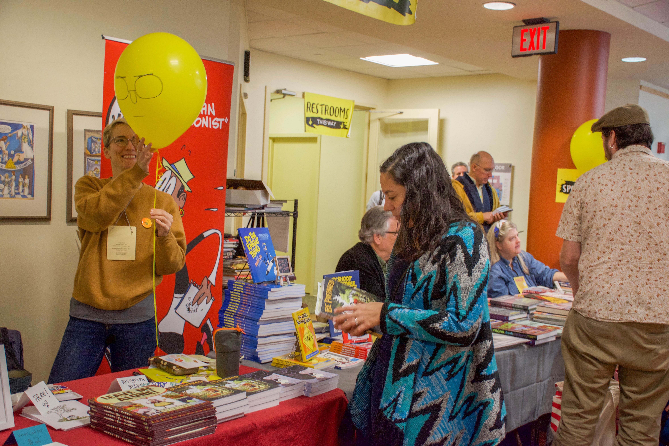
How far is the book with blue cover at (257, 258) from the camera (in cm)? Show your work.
Edges: (252, 227), (268, 281)
Actual size: about 23.5 cm
Size in the image = sqrt((268 - 252)^2 + (281 - 227)^2) = 56 px
Focal length: about 520 px
Distance = focal length * actual size / size in the image = 520 * 23.5 / 56 = 218.2 cm
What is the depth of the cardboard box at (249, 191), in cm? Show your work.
Edges: (225, 194), (273, 196)
Actual size: about 29.5 cm
Size in the image = sqrt((273 - 225)^2 + (196 - 194)^2) = 48 px
Distance = focal length * actual size / size in the image = 520 * 29.5 / 48 = 319.6 cm
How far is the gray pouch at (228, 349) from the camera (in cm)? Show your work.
Edges: (226, 327), (223, 378)
Actual size: about 16.3 cm
Size in the image = sqrt((226 - 223)^2 + (378 - 327)^2) = 51 px
Distance = focal length * actual size / size in the image = 520 * 16.3 / 51 = 166.2 cm
